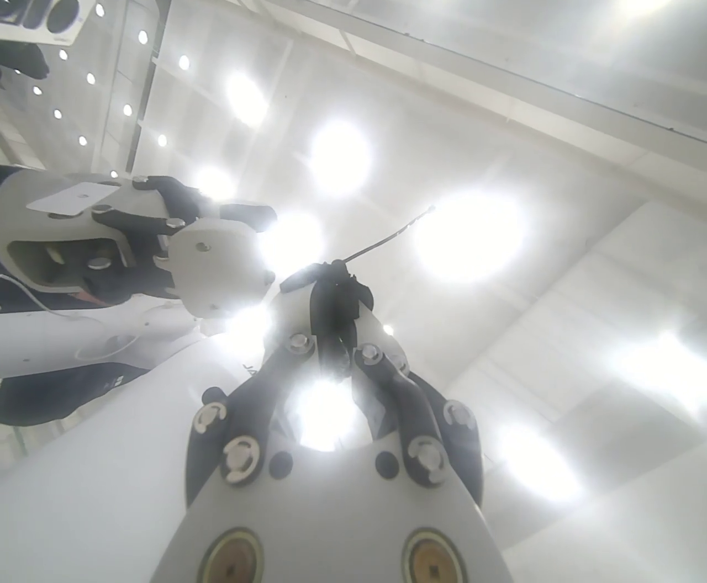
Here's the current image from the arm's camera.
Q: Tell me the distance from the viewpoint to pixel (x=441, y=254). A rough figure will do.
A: I'd say 507 cm.
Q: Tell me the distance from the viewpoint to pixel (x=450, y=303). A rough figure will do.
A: I'd say 522 cm.
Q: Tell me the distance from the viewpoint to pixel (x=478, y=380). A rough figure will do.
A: I'd say 535 cm.
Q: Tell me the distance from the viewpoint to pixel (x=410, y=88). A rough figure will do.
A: I'd say 459 cm.
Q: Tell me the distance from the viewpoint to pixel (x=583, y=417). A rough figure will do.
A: I'd say 438 cm.
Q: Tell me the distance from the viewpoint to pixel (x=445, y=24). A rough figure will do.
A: I'd say 382 cm.
